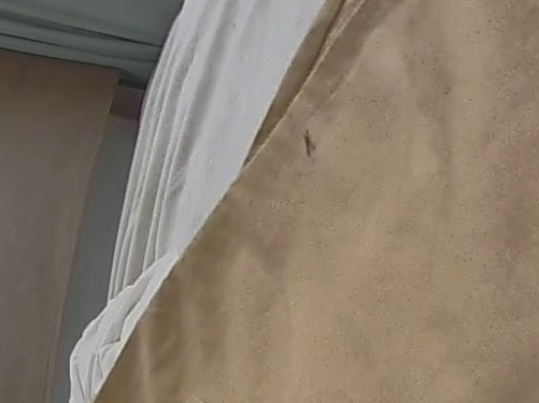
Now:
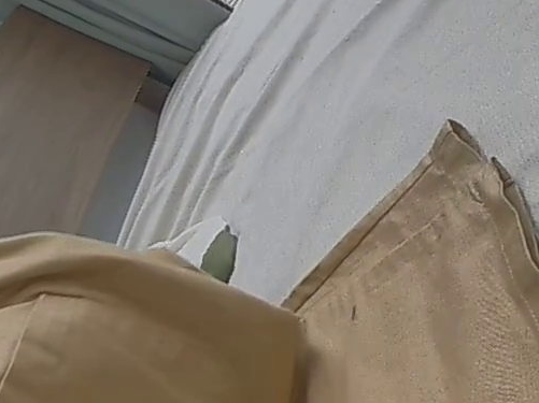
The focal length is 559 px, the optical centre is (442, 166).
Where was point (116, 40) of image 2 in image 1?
[75, 53]
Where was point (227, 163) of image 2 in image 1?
[180, 176]
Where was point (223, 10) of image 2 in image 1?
out of view
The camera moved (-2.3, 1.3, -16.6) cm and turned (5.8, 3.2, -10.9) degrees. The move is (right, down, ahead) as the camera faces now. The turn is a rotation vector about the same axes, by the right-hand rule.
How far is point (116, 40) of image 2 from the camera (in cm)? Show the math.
Match in image 1: (75, 53)
Lens distortion: too large to triangulate
Estimated depth ~ 127.8 cm
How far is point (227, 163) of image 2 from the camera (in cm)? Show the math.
Match in image 1: (180, 176)
Lens distortion: too large to triangulate
Estimated depth ~ 67.7 cm
